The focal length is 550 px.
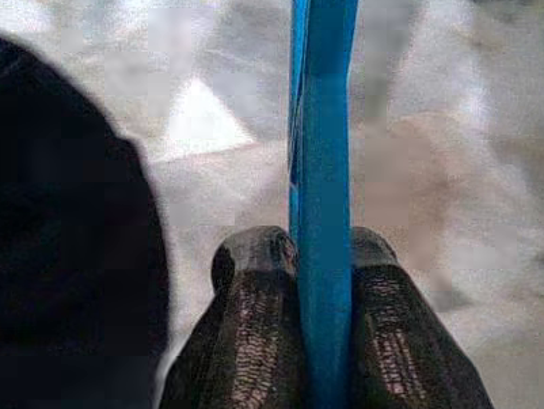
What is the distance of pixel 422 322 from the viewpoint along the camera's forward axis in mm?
64

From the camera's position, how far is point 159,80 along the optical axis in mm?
888

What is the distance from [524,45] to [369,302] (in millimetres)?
974

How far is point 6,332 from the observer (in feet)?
0.729

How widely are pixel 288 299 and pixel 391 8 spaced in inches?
37.93

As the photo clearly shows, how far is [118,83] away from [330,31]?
33.99 inches

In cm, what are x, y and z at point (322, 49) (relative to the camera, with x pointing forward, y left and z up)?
(7.7, -0.7, 2.1)

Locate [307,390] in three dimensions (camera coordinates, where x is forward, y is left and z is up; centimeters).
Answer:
(6.2, -0.4, -2.2)

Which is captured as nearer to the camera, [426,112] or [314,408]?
[314,408]

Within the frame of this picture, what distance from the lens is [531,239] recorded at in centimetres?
79.0

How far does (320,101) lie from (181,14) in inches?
36.82

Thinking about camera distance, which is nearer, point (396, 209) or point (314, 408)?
point (314, 408)

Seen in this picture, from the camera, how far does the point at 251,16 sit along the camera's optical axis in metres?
0.943

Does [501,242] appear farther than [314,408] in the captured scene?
Yes

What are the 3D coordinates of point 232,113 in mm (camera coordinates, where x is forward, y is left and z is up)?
(861, 60, 139)

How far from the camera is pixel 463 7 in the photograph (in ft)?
3.105

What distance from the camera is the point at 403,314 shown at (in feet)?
0.212

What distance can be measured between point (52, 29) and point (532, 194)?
810mm

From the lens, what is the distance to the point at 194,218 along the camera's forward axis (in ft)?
2.578

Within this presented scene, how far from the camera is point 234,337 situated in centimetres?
6.3

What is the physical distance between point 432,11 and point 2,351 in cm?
90.2
